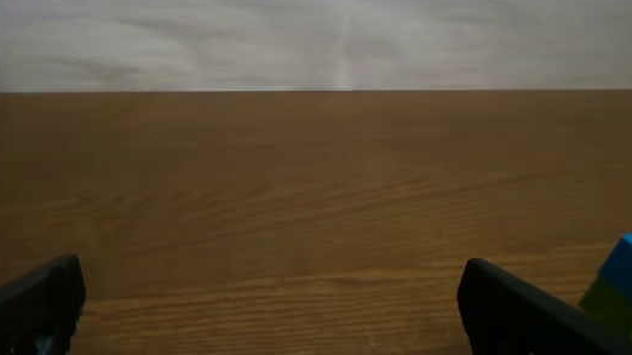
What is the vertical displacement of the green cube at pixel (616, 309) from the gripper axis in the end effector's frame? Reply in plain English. 11.1 cm down in the tool frame.
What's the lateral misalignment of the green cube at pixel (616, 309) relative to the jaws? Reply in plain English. 19.3 cm right, roughly.
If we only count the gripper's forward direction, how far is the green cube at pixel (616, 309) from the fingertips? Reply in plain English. Close to 9.6 cm.
